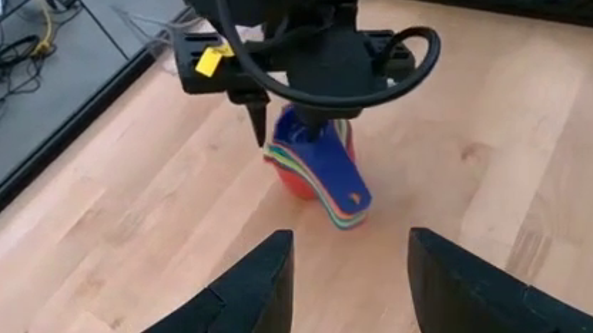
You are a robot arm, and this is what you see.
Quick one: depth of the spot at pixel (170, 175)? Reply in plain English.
Maybe 53.4 centimetres.

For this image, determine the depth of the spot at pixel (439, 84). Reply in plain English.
Depth: 51.6 centimetres.

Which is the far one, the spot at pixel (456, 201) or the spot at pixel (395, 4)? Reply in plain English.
It's the spot at pixel (395, 4).

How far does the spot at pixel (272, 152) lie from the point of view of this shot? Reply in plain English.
The spot at pixel (272, 152) sits about 42.0 centimetres away.

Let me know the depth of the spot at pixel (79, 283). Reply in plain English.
About 47.1 centimetres from the camera.

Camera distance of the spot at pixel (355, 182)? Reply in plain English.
About 38.1 centimetres from the camera.

